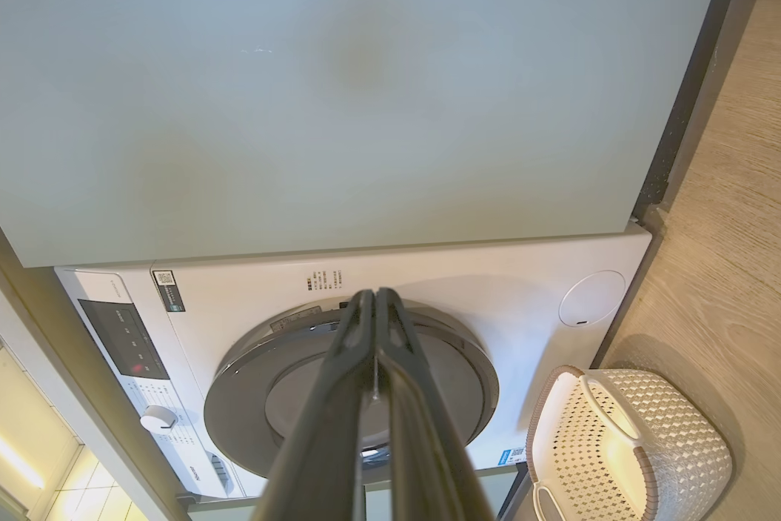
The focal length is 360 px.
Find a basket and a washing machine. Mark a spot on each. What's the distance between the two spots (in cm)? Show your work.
Basket: at (605, 422), depth ≈ 43.8 cm
Washing machine: at (211, 329), depth ≈ 48.1 cm
Difference across the image ≈ 51.8 cm
Depth difference = 48.1 − 43.8 = 4.3 cm
Total distance = √(difference across the image² + depth difference²) = √(51.8² + 4.3²) = 52.0 cm
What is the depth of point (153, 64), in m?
0.319
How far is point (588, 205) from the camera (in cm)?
46.5
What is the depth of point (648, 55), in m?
0.376
